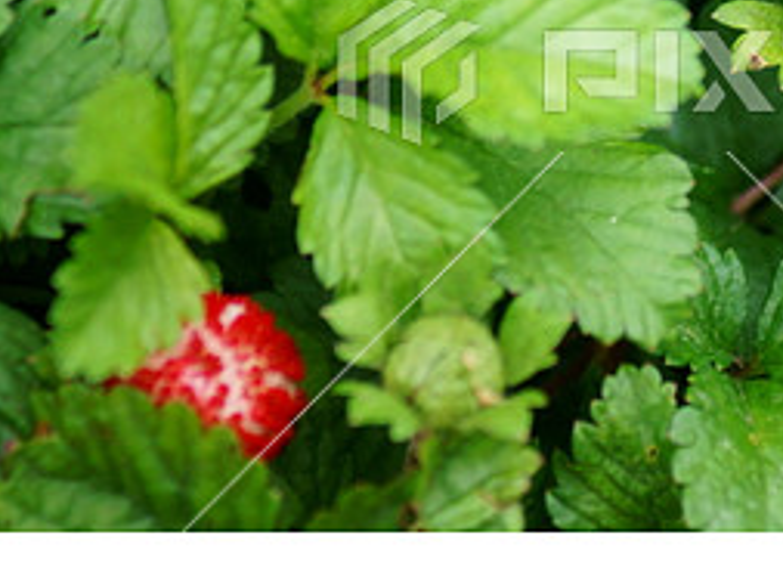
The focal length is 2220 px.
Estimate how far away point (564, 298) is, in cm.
16.1
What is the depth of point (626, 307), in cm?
16.2
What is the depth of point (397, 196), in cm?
15.6
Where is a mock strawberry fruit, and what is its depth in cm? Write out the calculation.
Position in the image: (233, 372)
Opposite edges: (174, 345), (298, 410)
Size in the image = sqrt((298 - 174)^2 + (410 - 345)^2) = 140 px
Real size: about 1.0 cm
Depth = focal length * real size / size in the image = 2220 * 1.0 / 140 = 15.9 cm
